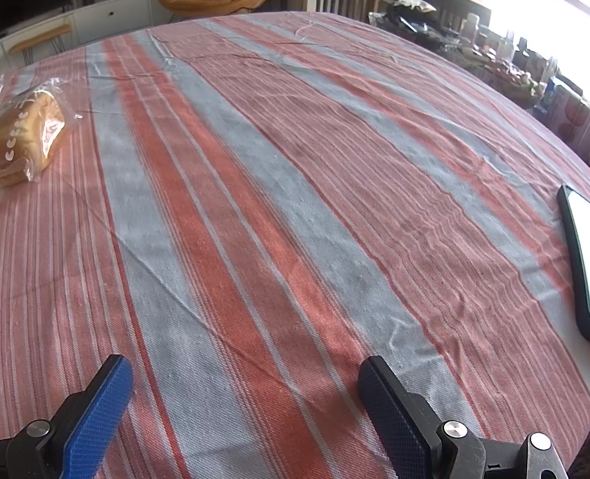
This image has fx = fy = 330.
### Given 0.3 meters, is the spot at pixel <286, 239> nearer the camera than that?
Yes.

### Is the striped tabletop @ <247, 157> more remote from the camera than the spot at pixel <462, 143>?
No.

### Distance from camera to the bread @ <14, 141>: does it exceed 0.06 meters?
Yes.

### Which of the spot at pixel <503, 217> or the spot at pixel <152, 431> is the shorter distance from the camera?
The spot at pixel <152, 431>.

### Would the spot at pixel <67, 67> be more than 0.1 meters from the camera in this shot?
Yes.

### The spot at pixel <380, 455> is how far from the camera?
0.096 meters.

